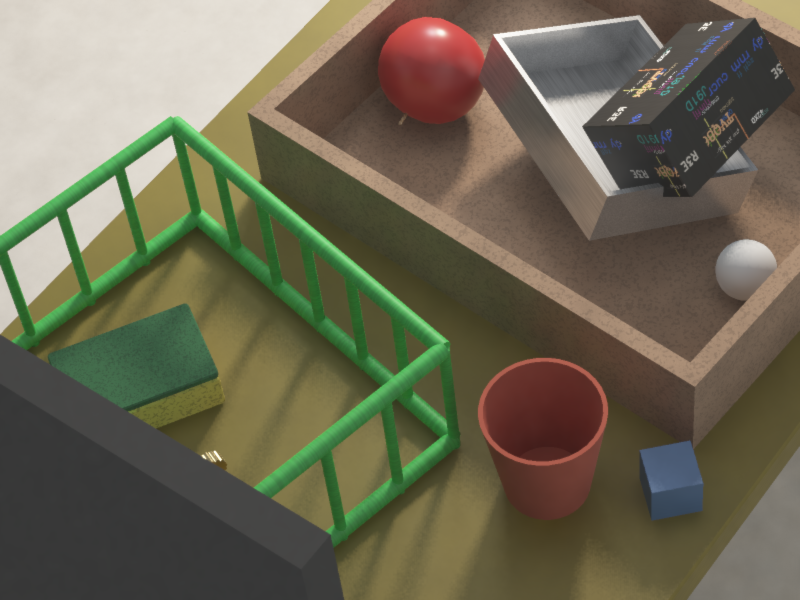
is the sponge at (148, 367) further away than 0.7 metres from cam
Yes.
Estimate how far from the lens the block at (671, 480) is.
Around 1.48 metres.
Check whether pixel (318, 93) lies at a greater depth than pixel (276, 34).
No.
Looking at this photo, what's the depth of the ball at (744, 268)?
Around 1.56 metres.
